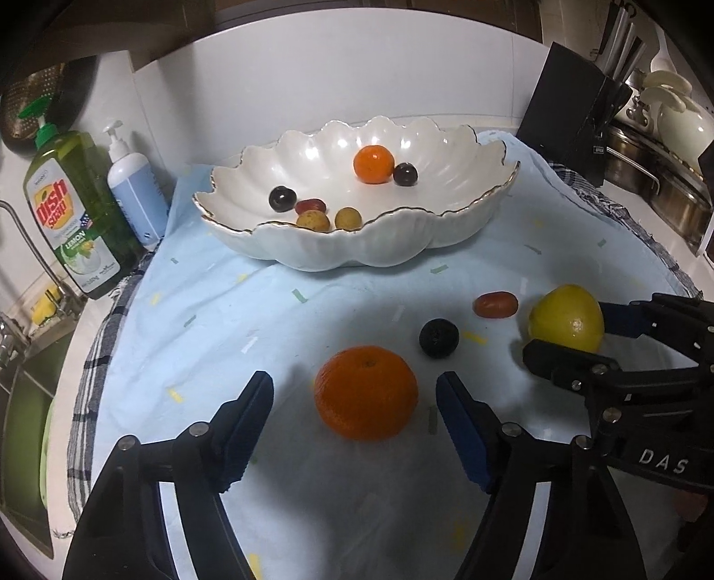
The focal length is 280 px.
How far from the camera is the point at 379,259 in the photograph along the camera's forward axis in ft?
0.530

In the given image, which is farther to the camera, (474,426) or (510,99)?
(510,99)

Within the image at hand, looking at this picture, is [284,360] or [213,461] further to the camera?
[284,360]

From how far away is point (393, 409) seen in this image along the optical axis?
0.351 ft

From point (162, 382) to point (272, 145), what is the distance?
0.323 metres

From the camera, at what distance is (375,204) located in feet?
0.847

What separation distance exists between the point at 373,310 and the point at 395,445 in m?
0.086

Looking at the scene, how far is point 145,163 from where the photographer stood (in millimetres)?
230

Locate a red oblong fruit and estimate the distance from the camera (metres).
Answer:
(496, 304), 0.156 metres

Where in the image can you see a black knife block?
(576,112)

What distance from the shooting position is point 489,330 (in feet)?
0.504

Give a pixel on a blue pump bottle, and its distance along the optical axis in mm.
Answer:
(134, 196), 231 mm

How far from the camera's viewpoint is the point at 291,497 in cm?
10.4

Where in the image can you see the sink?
(27, 402)

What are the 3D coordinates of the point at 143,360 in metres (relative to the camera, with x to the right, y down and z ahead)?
(-0.165, 0.045, 0.166)

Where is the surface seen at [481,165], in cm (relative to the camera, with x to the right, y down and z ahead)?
(12.2, -13.2, 21.8)

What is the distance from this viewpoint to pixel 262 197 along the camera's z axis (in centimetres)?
27.4

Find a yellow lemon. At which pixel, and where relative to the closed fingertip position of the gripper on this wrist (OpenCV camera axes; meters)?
[567, 318], offset (0.108, -0.027, -0.023)

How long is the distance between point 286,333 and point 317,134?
0.281m

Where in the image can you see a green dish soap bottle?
[74,210]

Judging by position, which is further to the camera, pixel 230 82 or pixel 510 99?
pixel 510 99

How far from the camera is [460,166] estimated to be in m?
0.247

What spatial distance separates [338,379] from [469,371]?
75mm
